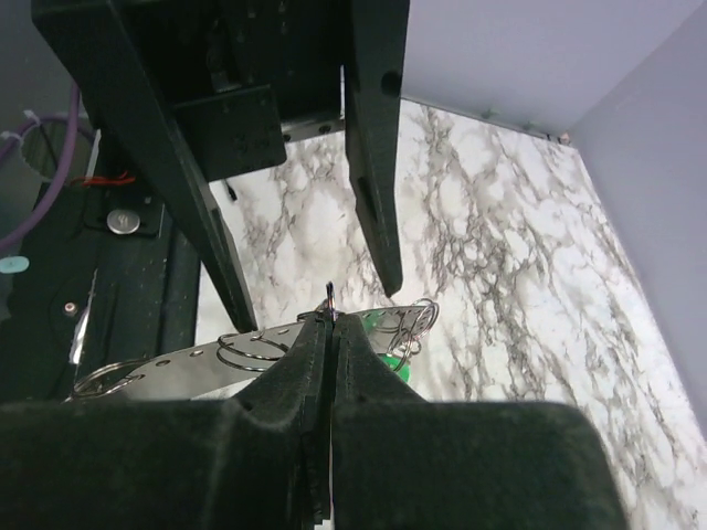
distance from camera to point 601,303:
67.6 cm.
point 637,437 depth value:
57.3 cm.
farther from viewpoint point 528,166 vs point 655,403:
Point 528,166.
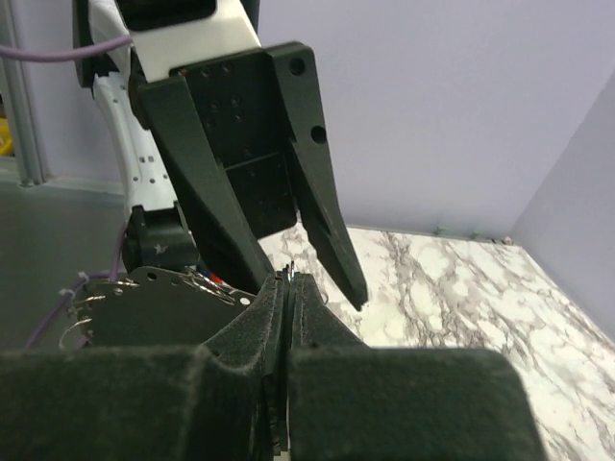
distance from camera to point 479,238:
94.3 cm.
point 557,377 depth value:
57.9 cm.
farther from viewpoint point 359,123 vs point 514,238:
Point 514,238.
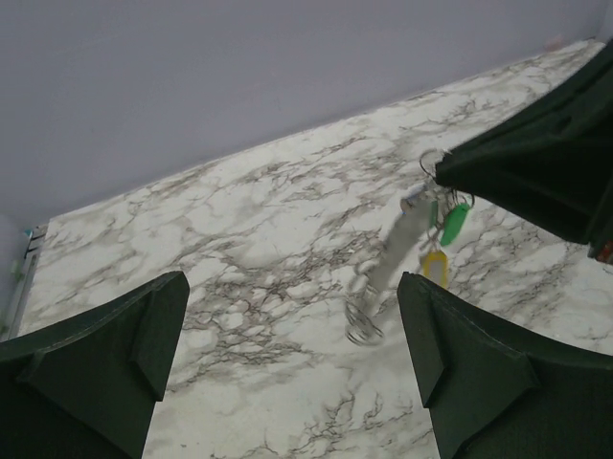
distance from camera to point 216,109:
64.5 cm.
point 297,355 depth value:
41.1 cm.
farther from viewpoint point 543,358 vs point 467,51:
Point 467,51.
